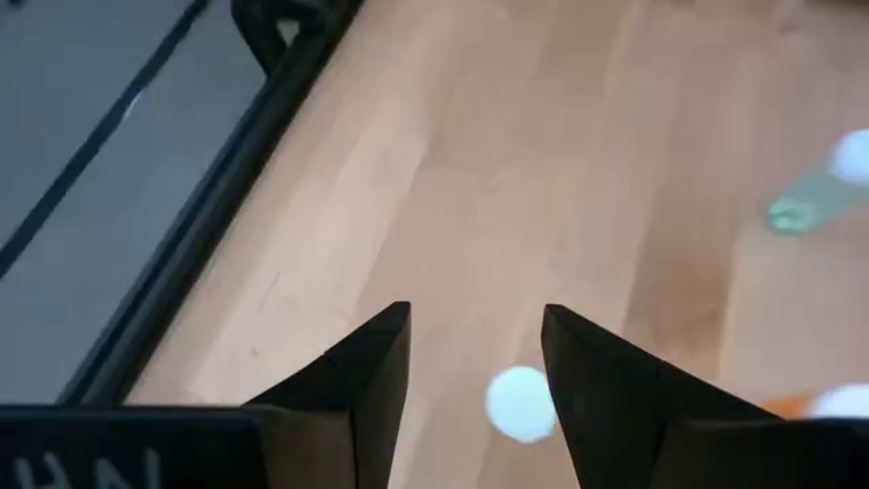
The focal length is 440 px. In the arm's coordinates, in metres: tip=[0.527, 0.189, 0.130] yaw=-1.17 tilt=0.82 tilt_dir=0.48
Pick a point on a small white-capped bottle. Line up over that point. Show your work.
Small white-capped bottle: pixel (519, 404)
Spot straight below the gripper: (481, 400)
Gap right in the image ≈ 0.014 m
Gap up in the image ≈ -0.010 m
Image right, in the arm's axes = (cos(yaw), sin(yaw)) = (cos(-1.17), sin(-1.17)) = (0.390, -0.921)
Image up, in the arm's axes = (-sin(yaw), cos(yaw)) = (0.921, 0.390)
Move = gap right × image right + gap up × image up = 0.014 × (0.390, -0.921) + (-0.010) × (0.921, 0.390) = (-0.004, -0.017) m
Target = tip + move = (0.527, 0.189) + (-0.004, -0.017) = (0.523, 0.172) m
Length of the move = √((-0.004)² + (-0.017)²) = 0.017 m
Lined up to begin with (within 0.02 m)? 0.017 < 0.02, so yes
